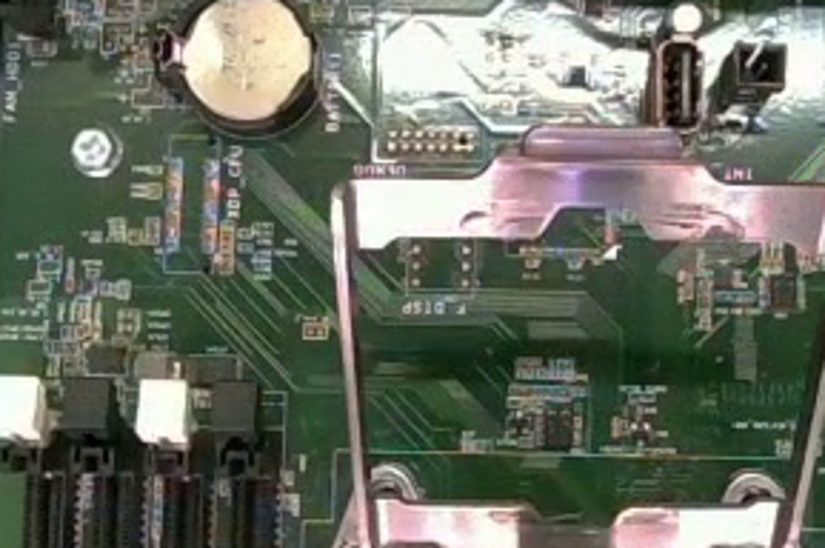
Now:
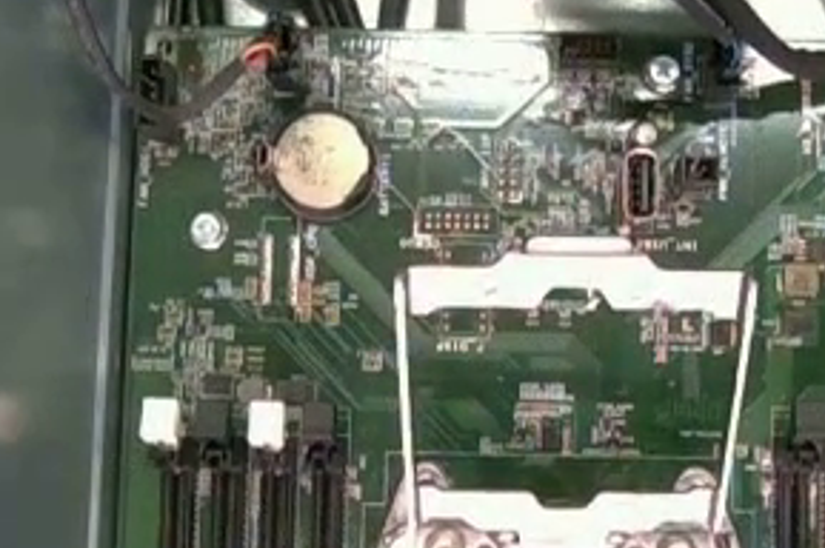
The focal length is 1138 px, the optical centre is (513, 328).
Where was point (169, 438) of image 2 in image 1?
[28, 430]
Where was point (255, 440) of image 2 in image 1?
[148, 434]
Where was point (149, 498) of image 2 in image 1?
[11, 513]
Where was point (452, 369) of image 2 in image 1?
[423, 338]
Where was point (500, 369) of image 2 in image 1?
[489, 338]
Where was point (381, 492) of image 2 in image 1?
[326, 505]
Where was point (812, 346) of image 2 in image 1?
out of view
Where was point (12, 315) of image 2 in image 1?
out of view
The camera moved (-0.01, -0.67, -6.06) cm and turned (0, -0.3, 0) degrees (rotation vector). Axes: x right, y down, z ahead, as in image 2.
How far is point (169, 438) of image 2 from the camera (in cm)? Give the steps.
Match in image 1: (28, 430)
Lens distortion: small
With the camera's turn undone = (28, 430) rotated by (0, 0.3, 0) degrees = (35, 430)
Shift in x = 35 - 169 = -134 px
Pixels from centre = 35 - 513 = -478 px
Depth = (focal length * move right - pixels from centre * move ahead) / shift = (1138 * (-0.01) - (-478) * (-6.06)) / (-134) = (-11.38 - 2896.68) / (-134) = -2908.06 / (-134) = 21.7 cm
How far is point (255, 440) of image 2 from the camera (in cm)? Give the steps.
Match in image 1: (148, 434)
Lens distortion: small
With the camera's turn undone = (148, 434) rotated by (0, 0.3, 0) degrees = (155, 434)
Shift in x = 155 - 255 = -100 px
Pixels from centre = 155 - 513 = -358 px
Depth = (focal length * move right - pixels from centre * move ahead) / shift = (1138 * (-0.01) - (-358) * (-6.06)) / (-100) = (-11.38 - 2169.48) / (-100) = -2180.86 / (-100) = 21.8 cm
